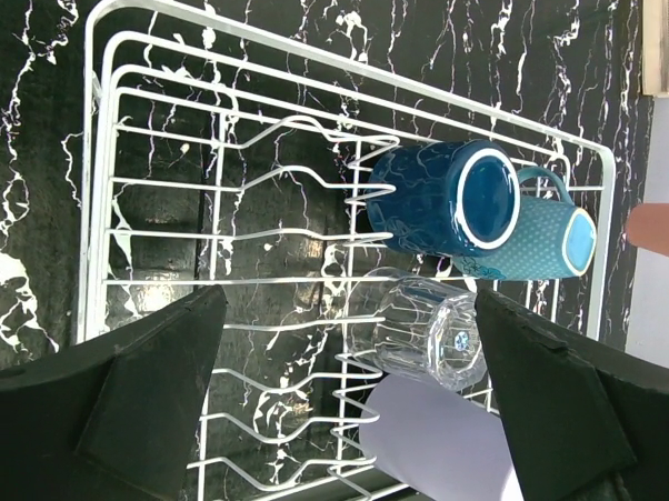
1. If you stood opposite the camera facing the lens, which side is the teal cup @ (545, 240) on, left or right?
left
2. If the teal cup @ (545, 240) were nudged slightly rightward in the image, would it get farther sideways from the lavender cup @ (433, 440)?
yes
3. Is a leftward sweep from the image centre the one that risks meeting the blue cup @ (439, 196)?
no
